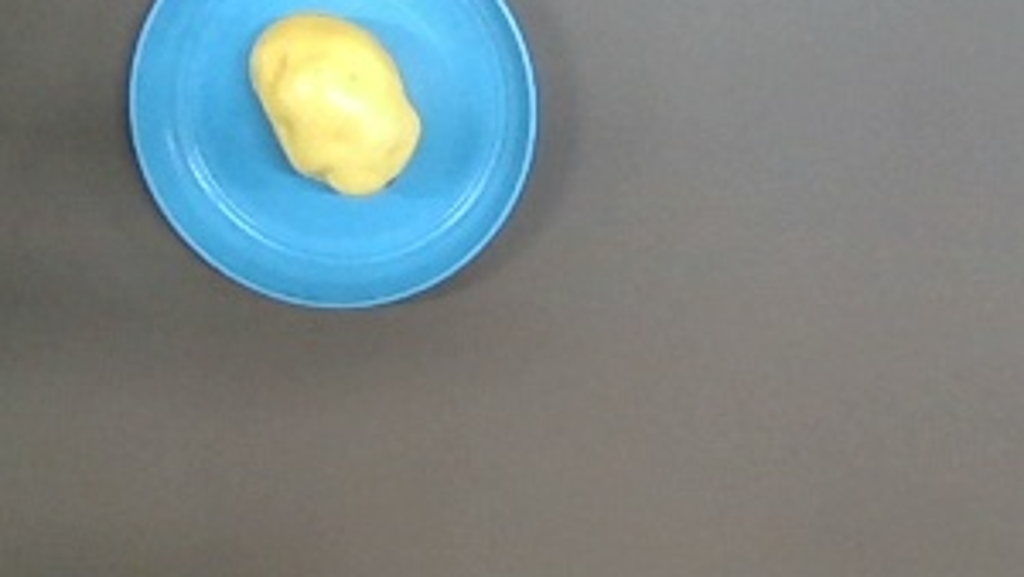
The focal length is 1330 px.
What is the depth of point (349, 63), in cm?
61.4
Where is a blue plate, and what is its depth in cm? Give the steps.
Location: (285, 233)
Opposite edges: (131, 105), (534, 105)
Span in pixels = 534 - 131 = 403 px
Real span ≈ 19.8 cm
Distance = focal length · real span / span in pixels = 1330 · 19.8 / 403 = 65.3 cm
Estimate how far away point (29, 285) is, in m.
0.685
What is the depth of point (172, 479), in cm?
70.2
